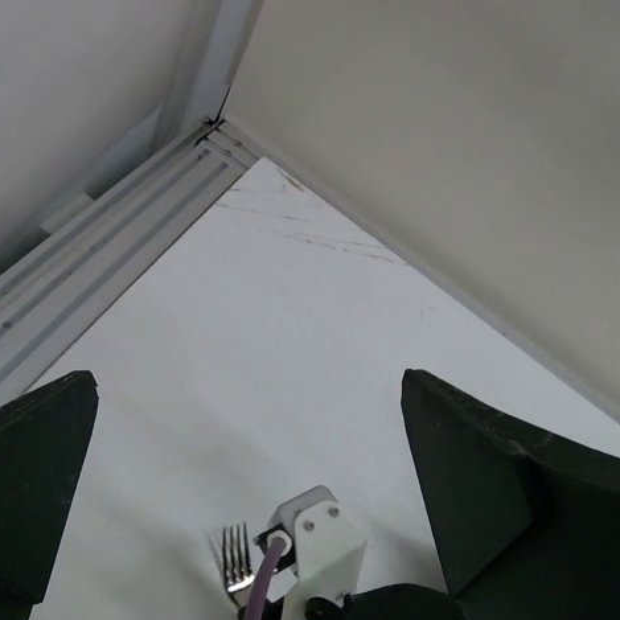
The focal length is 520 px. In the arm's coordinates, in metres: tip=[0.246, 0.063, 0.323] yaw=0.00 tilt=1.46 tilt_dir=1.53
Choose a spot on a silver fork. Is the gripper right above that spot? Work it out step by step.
Silver fork: pixel (237, 562)
Spot straight below the gripper: (100, 550)
Error right in the picture ≈ 0.112 m
Error up in the picture ≈ -0.003 m
Picture right, in the arm's axes = (cos(yaw), sin(yaw)) = (cos(0.00), sin(0.00)) = (1.000, 0.000)
Picture up, in the arm's axes = (-sin(yaw), cos(yaw)) = (0.000, 1.000)
Move = error right · picture right + error up · picture up = 0.112 · (1.000, 0.000) + (-0.003) · (0.000, 1.000) = (0.112, -0.003) m
Target = tip + move = (0.246, 0.063) + (0.112, -0.003) = (0.358, 0.060) m
Length of the move = √(0.112² + (-0.003)²) = 0.112 m
Lined up (within 0.02 m)? 0.112 ≥ 0.02, so no
